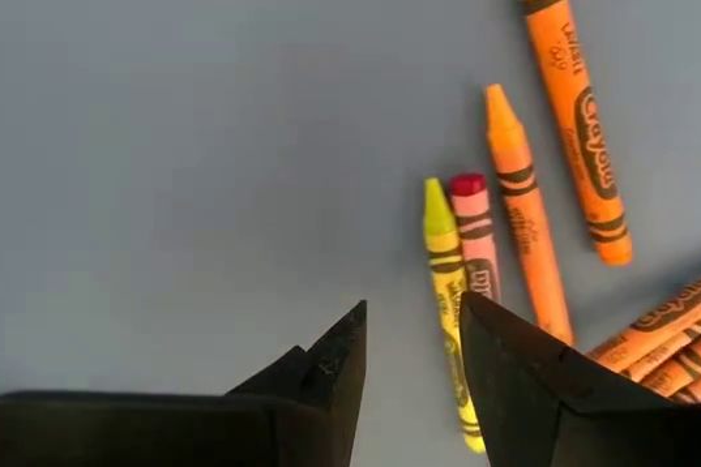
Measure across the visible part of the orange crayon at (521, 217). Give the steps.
True size ≈ 1.0 cm
Edges: (508, 221), (545, 211)
Apparent size = sqrt((545 - 508)^2 + (221 - 211)^2) = 38 px
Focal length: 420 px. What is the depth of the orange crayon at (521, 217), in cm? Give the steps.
Distance = focal length * true size / apparent size = 420 * 1.0 / 38 = 11.1 cm
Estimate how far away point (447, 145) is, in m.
0.117
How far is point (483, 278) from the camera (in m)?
0.128
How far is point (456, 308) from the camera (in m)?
0.133
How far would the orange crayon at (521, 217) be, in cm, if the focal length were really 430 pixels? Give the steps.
Distance = focal length * true size / apparent size = 430 * 1.0 / 38 = 11.3 cm
